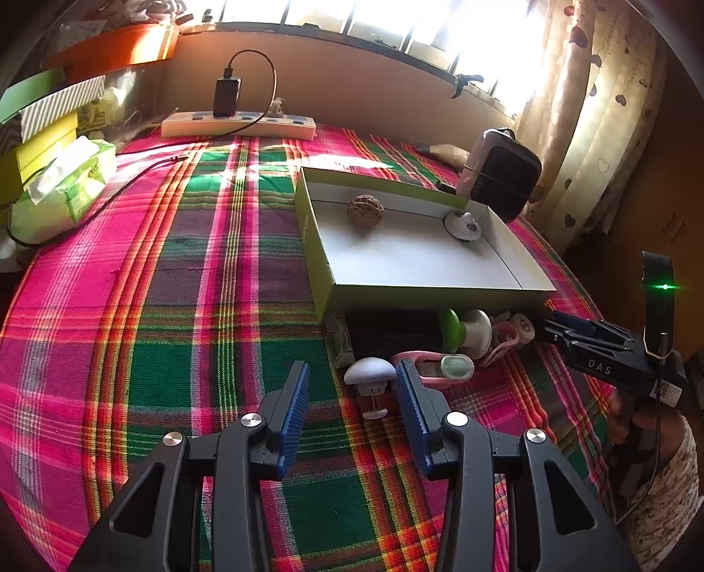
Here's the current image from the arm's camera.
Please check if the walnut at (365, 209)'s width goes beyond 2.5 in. Nope
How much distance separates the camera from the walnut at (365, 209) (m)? Around 0.222 m
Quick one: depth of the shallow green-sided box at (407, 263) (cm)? Around 22.5 cm
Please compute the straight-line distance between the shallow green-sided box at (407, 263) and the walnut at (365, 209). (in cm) Around 5.8 cm
